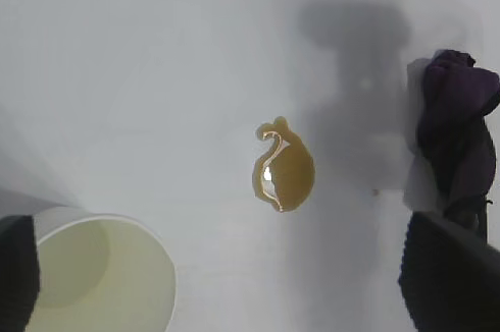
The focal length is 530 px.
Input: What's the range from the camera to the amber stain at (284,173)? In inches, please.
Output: It's roughly 13.0 inches from the lens.
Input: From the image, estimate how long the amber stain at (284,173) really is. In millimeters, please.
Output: 59 millimeters.
